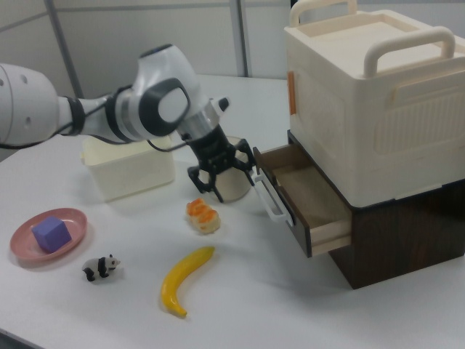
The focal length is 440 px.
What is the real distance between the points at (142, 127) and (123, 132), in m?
0.056
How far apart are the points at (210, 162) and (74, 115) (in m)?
0.287
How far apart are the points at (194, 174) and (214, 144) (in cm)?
8.7
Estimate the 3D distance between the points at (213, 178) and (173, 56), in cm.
26.9
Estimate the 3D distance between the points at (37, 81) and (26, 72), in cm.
1.8
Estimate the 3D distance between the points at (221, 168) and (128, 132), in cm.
23.1
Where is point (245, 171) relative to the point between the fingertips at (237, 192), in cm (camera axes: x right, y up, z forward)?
1.7, 4.6, -3.5
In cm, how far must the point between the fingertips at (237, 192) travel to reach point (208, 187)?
6.9
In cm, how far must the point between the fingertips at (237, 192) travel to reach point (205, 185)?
7.3
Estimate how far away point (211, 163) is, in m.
0.910
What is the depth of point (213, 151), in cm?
86.9
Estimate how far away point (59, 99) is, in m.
0.608
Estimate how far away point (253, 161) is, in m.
0.928
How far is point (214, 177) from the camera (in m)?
0.920
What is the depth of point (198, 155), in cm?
88.1
